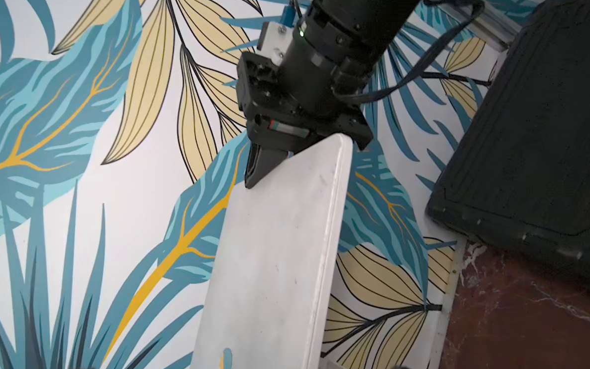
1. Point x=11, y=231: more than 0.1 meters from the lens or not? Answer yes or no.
Yes
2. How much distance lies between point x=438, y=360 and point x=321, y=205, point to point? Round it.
0.50 meters
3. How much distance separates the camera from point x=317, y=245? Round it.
Close to 0.19 meters.
